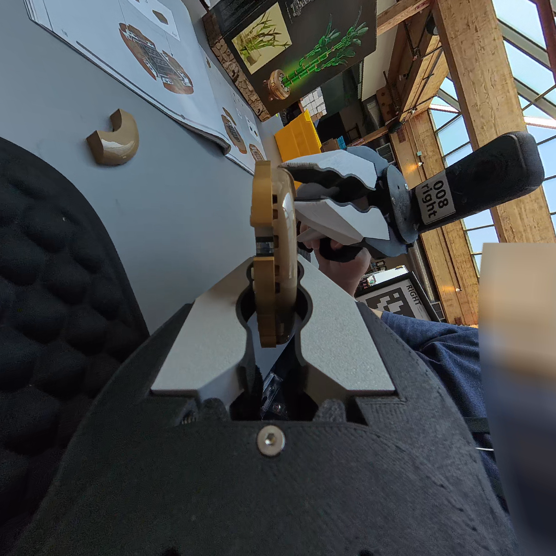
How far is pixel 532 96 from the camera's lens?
14.615 feet

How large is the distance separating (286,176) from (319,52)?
1.641ft

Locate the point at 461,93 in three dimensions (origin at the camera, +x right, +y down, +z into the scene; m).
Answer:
(2.730, -2.747, 3.466)

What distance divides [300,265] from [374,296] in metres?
1.00

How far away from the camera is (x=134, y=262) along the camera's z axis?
0.471ft

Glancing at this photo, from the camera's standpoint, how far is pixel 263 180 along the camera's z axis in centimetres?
9.6

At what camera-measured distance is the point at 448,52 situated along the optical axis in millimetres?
3460

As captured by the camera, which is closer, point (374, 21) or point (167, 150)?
point (167, 150)

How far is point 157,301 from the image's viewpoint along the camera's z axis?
0.15m

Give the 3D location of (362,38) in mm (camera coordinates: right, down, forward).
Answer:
(155, -440, 428)

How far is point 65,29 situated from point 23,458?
0.23 metres

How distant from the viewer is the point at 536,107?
14.712ft

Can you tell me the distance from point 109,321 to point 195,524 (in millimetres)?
90

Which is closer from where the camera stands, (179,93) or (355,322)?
(355,322)

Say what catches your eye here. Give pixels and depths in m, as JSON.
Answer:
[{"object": "tan round lego assembly", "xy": [272, 228], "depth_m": 0.093}]

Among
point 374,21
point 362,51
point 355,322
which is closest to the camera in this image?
point 355,322

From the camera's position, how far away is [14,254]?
0.08 m

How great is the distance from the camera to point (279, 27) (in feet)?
1.23
